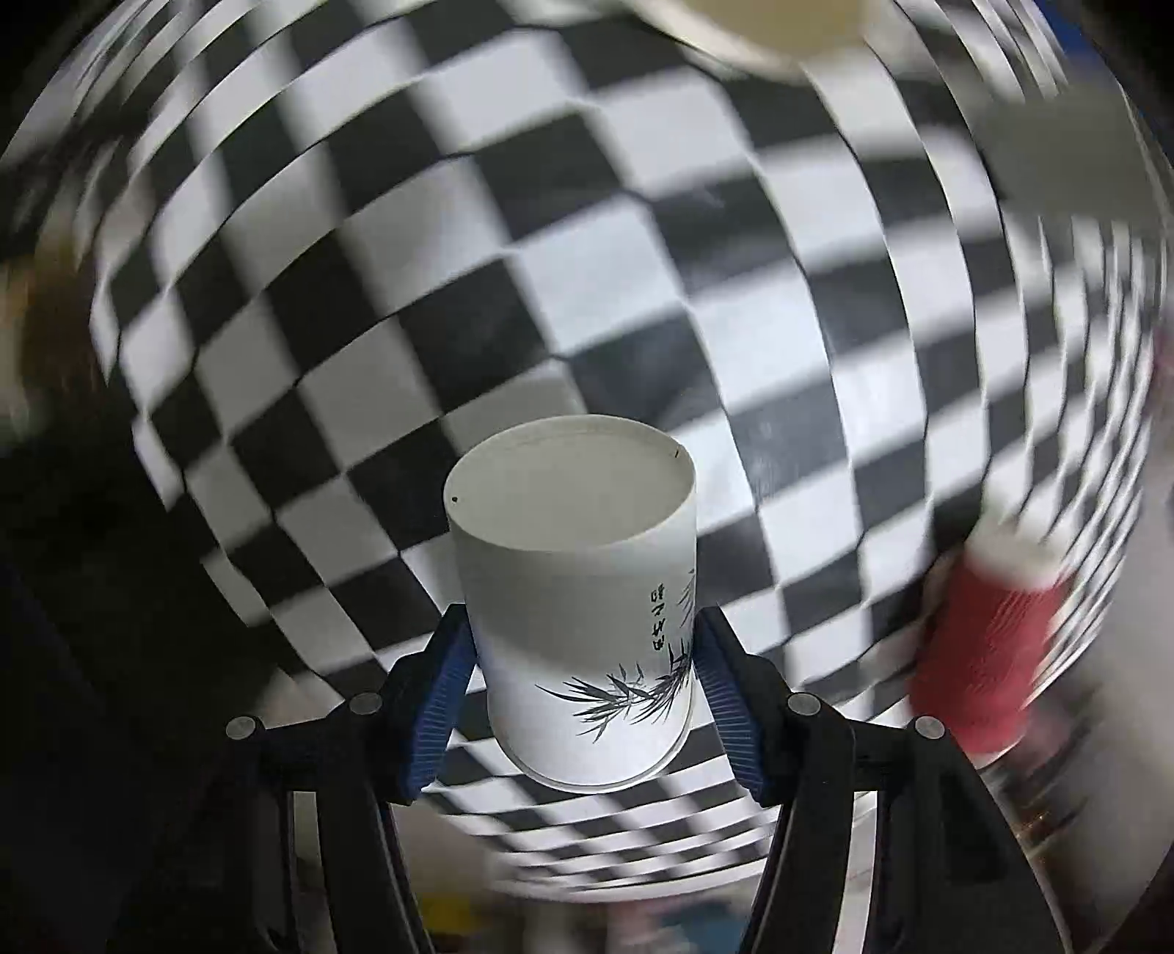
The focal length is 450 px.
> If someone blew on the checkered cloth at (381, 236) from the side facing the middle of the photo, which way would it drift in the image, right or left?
Left
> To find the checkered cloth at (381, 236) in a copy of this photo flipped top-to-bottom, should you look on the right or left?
Left
